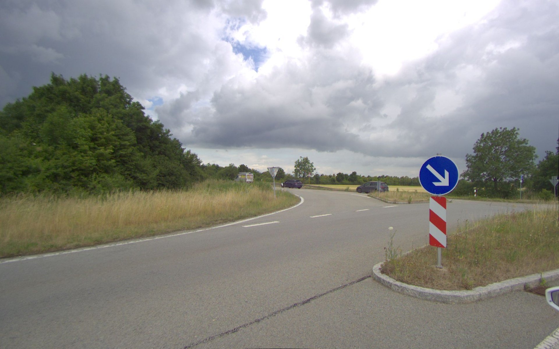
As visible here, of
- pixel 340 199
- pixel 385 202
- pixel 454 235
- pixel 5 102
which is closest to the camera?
pixel 454 235

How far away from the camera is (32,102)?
2160 centimetres

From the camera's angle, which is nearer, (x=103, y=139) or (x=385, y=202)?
(x=385, y=202)

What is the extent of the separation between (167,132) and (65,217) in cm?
2208

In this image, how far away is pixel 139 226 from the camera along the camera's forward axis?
919cm

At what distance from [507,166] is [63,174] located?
4305 centimetres

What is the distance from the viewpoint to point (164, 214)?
36.6ft

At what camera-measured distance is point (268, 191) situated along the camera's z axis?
2174cm

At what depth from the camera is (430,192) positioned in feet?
14.8

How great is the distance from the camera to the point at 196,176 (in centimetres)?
3810

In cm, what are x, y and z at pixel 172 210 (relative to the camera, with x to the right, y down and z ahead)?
(-461, 141, 1215)

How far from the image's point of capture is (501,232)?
684 centimetres

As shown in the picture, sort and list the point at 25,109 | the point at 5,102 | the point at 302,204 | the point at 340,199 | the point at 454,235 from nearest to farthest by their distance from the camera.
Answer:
1. the point at 454,235
2. the point at 302,204
3. the point at 340,199
4. the point at 25,109
5. the point at 5,102

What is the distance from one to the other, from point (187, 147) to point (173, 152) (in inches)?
295

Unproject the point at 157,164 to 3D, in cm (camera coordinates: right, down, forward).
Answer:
(-1084, -100, 2497)

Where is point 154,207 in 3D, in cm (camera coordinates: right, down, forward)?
(-538, 125, 1209)

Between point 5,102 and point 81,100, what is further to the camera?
point 5,102

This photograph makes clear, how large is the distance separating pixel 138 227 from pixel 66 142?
584 inches

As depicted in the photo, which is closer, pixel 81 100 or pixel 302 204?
pixel 302 204

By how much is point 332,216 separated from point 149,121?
25.6m

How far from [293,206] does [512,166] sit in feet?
105

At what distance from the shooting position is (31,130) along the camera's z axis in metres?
19.3

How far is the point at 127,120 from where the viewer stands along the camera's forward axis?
24066 millimetres
